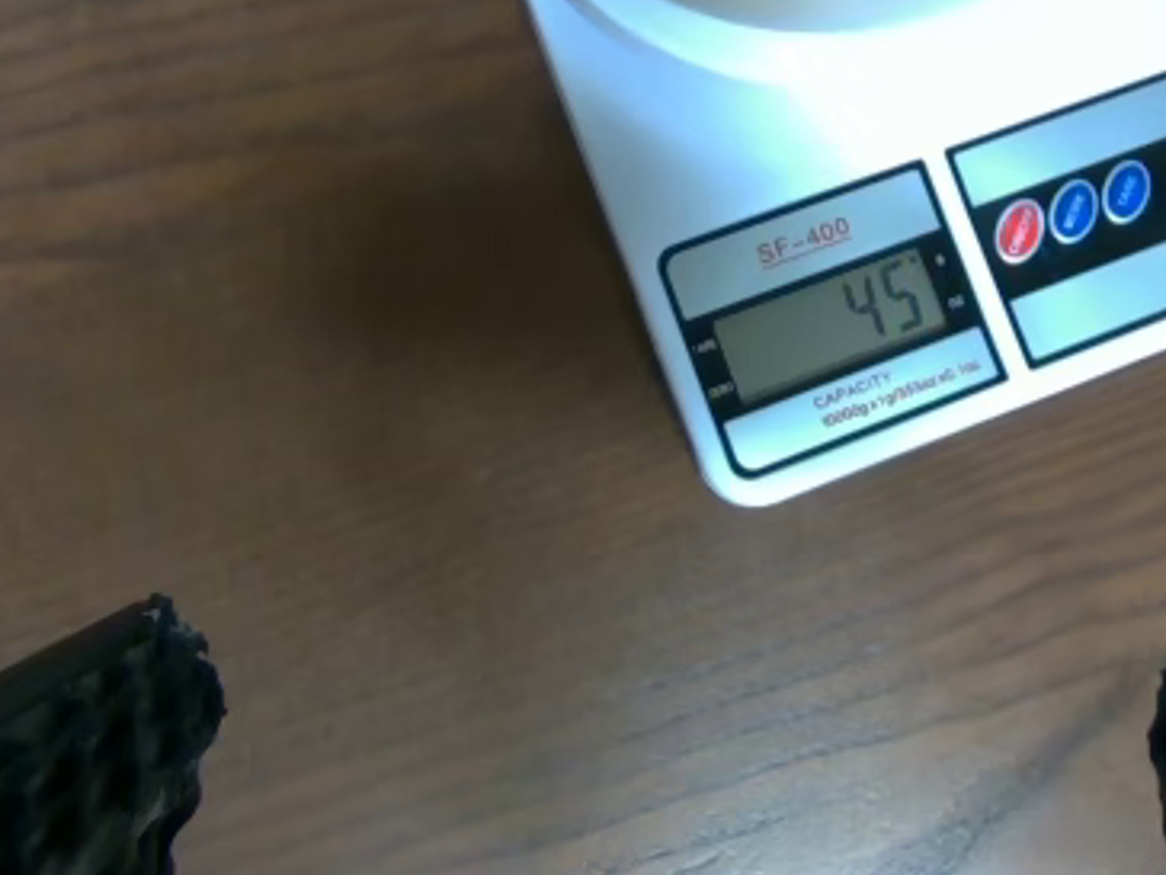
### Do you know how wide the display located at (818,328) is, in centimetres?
2.0

